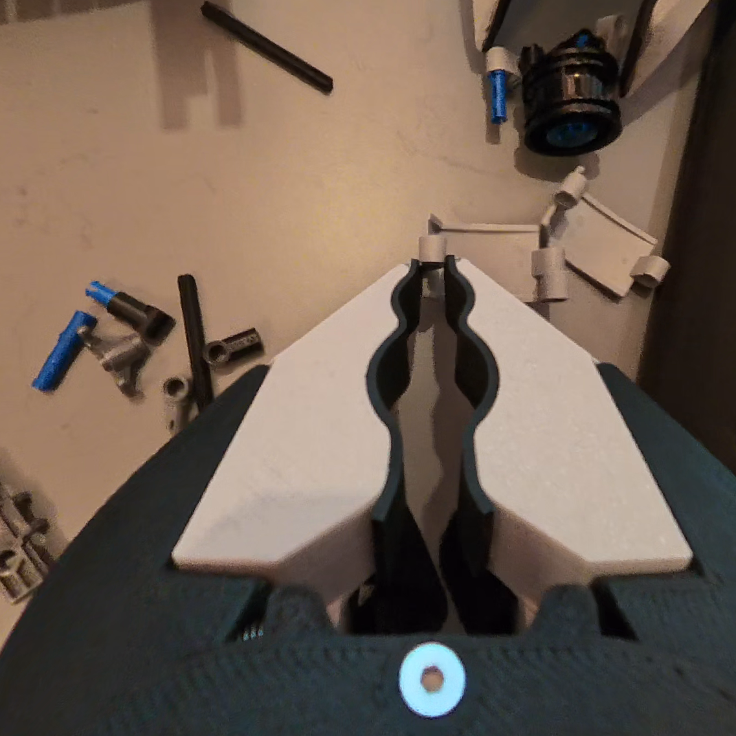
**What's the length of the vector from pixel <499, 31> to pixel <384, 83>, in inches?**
about 1.8 inches

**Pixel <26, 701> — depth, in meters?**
about 0.060 meters

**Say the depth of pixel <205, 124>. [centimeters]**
about 16.7 centimeters

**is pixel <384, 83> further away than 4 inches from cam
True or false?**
true

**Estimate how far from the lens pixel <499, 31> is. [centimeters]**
about 16.8 centimeters

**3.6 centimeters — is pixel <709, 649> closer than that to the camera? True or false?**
false

